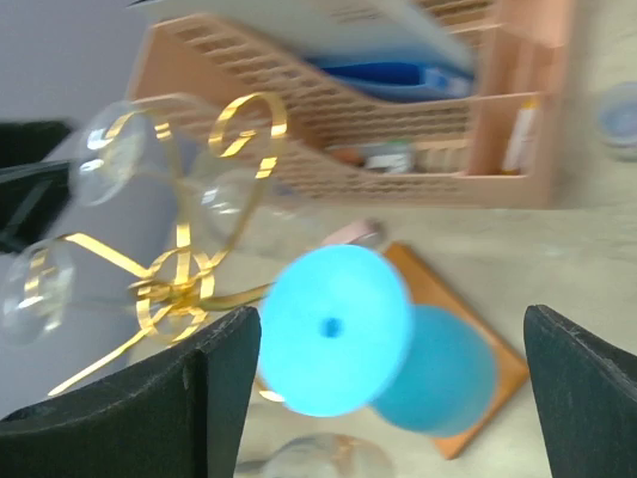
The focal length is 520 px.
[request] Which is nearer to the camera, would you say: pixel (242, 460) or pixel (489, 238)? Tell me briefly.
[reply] Between pixel (242, 460) and pixel (489, 238), the one closer to the camera is pixel (489, 238).
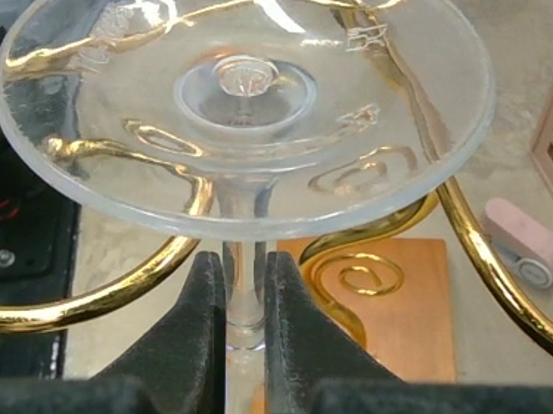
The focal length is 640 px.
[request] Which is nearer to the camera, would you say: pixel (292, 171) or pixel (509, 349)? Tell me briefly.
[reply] Between pixel (292, 171) and pixel (509, 349), the one closer to the camera is pixel (292, 171).
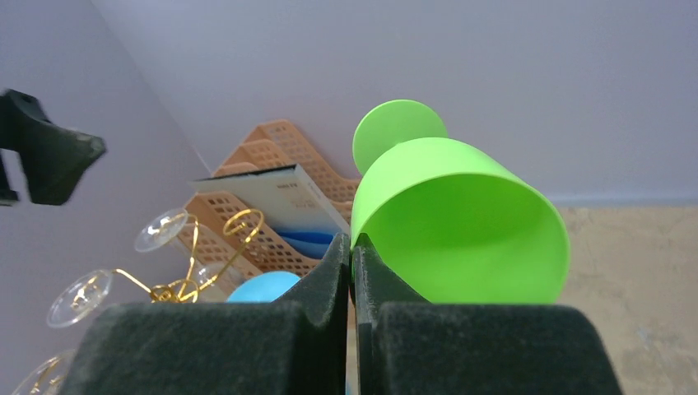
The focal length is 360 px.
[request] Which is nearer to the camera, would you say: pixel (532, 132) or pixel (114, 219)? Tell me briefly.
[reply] Between pixel (532, 132) and pixel (114, 219), the one closer to the camera is pixel (532, 132).
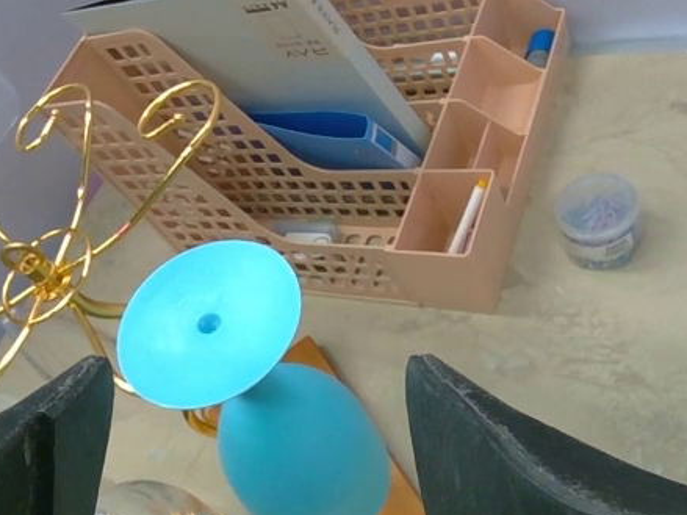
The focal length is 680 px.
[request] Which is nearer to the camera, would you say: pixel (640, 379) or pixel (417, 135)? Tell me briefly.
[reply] Between pixel (640, 379) and pixel (417, 135), the one closer to the camera is pixel (640, 379).
